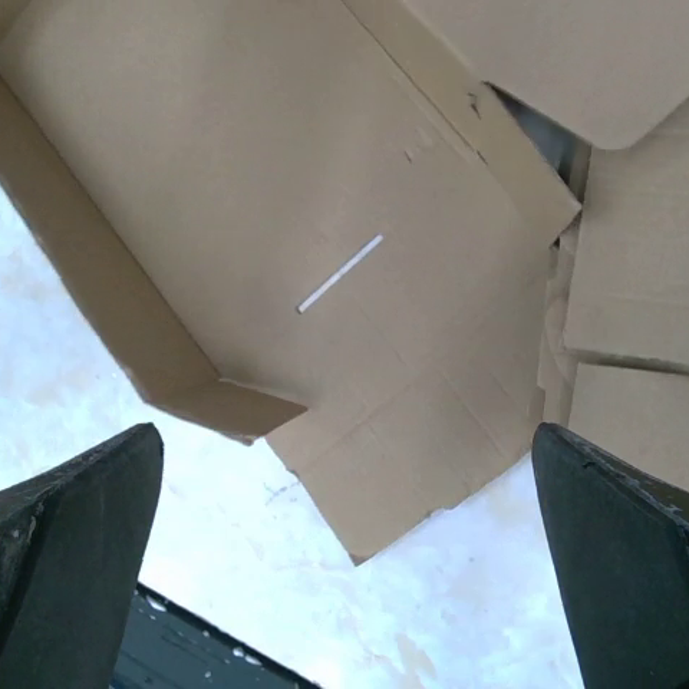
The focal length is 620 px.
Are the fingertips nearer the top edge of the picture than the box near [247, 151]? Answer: no
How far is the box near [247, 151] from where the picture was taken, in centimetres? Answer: 33.3
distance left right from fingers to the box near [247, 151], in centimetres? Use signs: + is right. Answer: -5.8
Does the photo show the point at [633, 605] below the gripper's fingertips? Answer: yes
